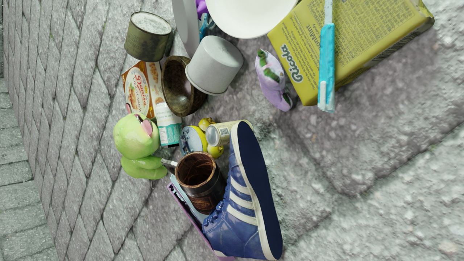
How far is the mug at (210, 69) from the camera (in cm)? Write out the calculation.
Edges: (229, 41), (198, 89)
Actual span: about 10.1 cm
Span in the image = sqrt((229 - 198)^2 + (89 - 41)^2) = 57 px
Focal length: about 330 px
Depth = focal length * actual span / span in the image = 330 * 10.1 / 57 = 58.5 cm
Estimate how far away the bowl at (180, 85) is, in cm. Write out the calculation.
Edges: (167, 57), (194, 112)
Actual span: about 12.4 cm
Span in the image = sqrt((194 - 167)^2 + (112 - 57)^2) = 61 px
Depth = focal length * actual span / span in the image = 330 * 12.4 / 61 = 67.1 cm
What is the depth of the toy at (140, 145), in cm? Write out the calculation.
Edges: (127, 102), (144, 178)
Actual span: about 18.6 cm
Span in the image = sqrt((144 - 127)^2 + (178 - 102)^2) = 78 px
Depth = focal length * actual span / span in the image = 330 * 18.6 / 78 = 78.7 cm
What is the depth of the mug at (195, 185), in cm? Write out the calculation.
Edges: (166, 159), (206, 214)
Actual span: about 12.7 cm
Span in the image = sqrt((206 - 166)^2 + (214 - 159)^2) = 68 px
Depth = focal length * actual span / span in the image = 330 * 12.7 / 68 = 61.6 cm
